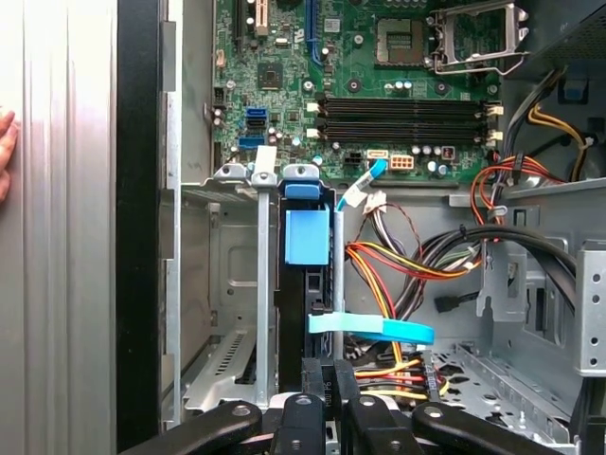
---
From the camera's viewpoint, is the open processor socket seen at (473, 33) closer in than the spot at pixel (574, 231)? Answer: No.
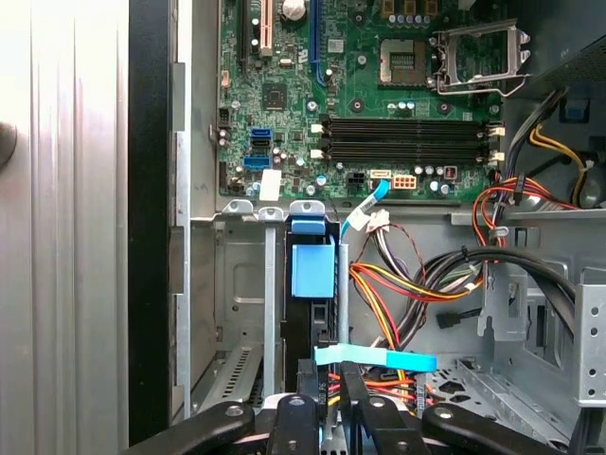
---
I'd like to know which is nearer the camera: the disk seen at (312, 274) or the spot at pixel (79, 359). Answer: Of the disk seen at (312, 274) and the spot at pixel (79, 359), the one in front from the camera's view is the disk seen at (312, 274).
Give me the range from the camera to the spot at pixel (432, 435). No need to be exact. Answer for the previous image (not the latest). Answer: The distance from the camera to the spot at pixel (432, 435) is 95 millimeters.
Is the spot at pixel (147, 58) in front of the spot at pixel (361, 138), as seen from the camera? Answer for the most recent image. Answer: Yes.
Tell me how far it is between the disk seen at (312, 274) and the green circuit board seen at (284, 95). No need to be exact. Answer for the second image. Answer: Measured point to point, the disk seen at (312, 274) and the green circuit board seen at (284, 95) are 195 millimeters apart.
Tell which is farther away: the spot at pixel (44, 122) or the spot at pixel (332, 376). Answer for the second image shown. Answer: When the spot at pixel (44, 122) and the spot at pixel (332, 376) are compared by camera distance, the farther is the spot at pixel (44, 122).
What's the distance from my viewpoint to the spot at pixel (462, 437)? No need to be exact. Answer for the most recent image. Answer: Seen from the camera, the spot at pixel (462, 437) lies at a depth of 93 millimeters.
